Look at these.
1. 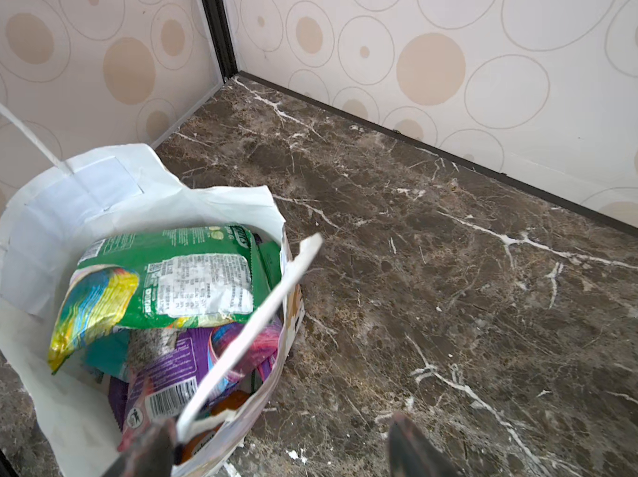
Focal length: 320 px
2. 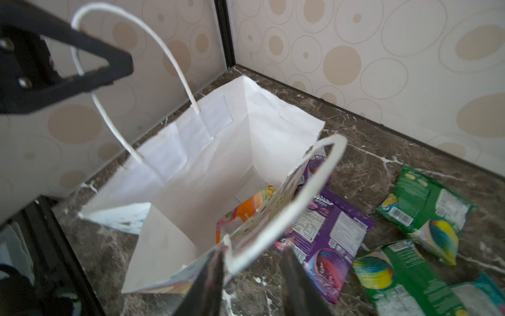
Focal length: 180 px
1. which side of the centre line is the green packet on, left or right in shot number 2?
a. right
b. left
a.
